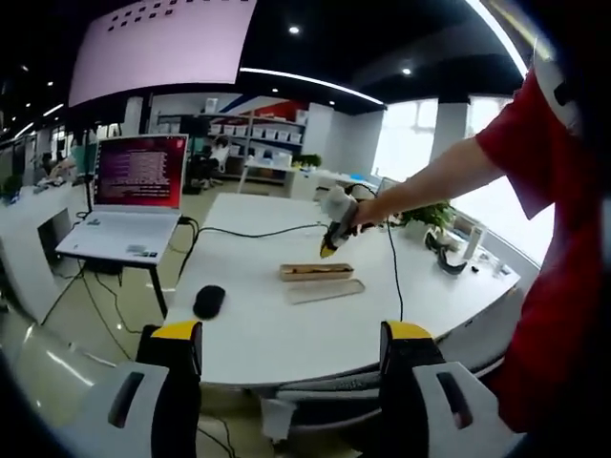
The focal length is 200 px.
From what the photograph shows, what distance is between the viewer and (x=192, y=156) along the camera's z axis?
366.0 cm

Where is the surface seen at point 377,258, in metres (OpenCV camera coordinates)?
(0.332, 0.111, 0.794)

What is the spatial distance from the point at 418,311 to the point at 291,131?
5989mm

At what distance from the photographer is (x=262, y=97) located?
16.811 ft

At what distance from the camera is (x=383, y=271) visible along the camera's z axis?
2.281ft

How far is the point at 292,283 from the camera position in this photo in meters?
0.546

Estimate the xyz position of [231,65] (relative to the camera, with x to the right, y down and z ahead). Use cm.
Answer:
(-17.0, -42.5, 36.5)

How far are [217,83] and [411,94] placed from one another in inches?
174.85

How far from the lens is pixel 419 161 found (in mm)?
3155

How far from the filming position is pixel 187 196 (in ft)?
11.866

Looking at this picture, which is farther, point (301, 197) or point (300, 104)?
point (300, 104)

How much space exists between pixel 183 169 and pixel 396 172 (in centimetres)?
424.3

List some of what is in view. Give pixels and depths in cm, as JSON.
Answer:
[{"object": "table", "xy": [277, 250], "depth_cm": 70.3}]

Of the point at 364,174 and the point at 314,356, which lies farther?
the point at 364,174

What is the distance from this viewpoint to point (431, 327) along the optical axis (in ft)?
1.428

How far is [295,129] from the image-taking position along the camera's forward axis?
18.084 ft

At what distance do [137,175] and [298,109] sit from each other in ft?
20.214

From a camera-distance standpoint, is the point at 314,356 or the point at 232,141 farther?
the point at 232,141
